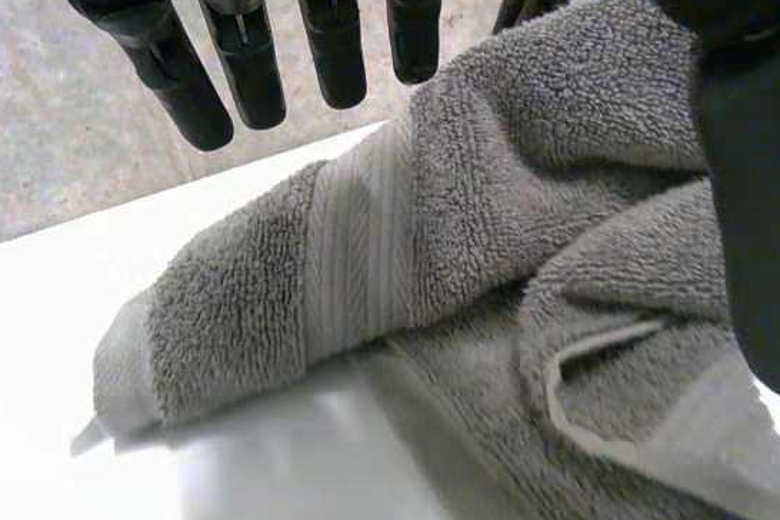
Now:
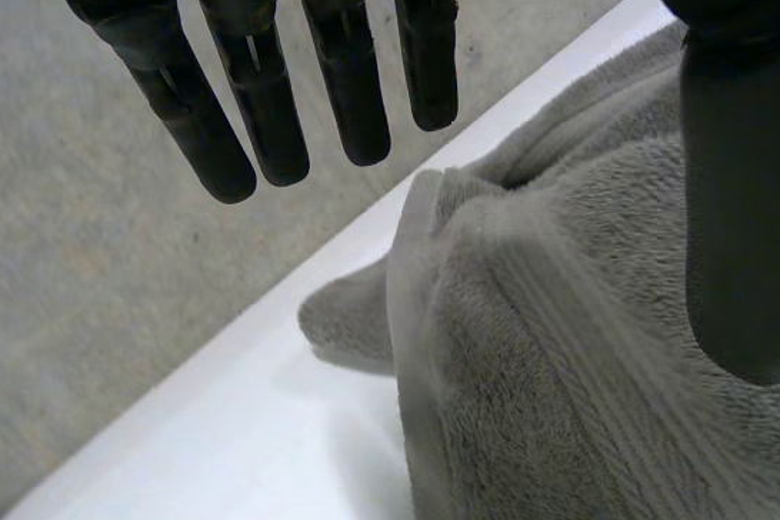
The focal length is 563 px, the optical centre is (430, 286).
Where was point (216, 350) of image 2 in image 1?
out of view
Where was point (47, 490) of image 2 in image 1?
out of view
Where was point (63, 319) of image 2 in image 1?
out of view
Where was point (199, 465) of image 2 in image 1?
out of view
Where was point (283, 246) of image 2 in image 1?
[51, 197]
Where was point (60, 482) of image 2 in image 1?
out of view
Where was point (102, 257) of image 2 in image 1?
out of view
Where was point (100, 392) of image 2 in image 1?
out of view
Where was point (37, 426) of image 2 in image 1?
out of view
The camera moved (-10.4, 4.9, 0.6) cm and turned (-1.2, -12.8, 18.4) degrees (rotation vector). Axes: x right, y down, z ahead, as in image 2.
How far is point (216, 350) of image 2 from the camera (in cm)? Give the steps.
Match in image 1: out of view, so can't triangulate
Estimated depth ≈ 57.9 cm
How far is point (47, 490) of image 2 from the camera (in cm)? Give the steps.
Match in image 1: out of view, so can't triangulate
Estimated depth ≈ 55.0 cm
